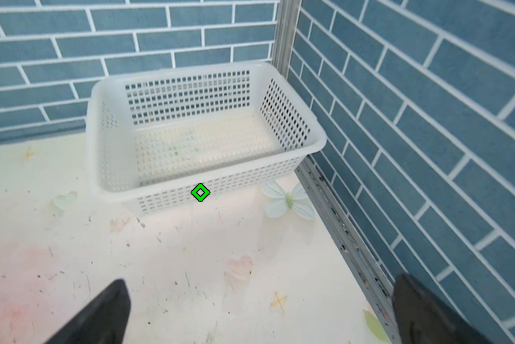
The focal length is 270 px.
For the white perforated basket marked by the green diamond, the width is thirty-five centimetres.
